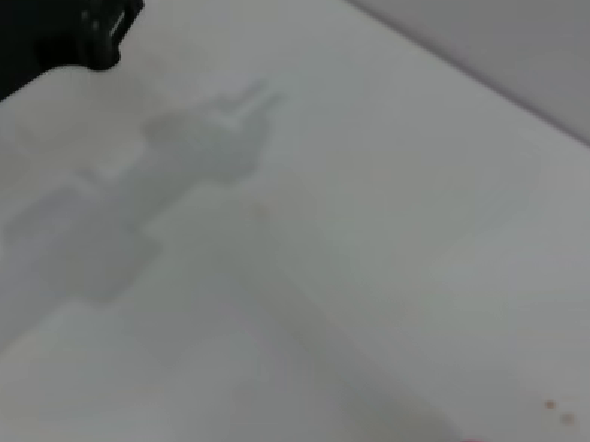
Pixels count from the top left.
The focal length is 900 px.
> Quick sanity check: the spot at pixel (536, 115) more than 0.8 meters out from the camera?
no
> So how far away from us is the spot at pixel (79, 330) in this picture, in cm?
49.3 centimeters
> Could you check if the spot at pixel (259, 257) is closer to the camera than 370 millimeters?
no
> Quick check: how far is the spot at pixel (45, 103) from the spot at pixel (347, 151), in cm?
21.9 centimeters
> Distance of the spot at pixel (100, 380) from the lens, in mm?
468 millimeters
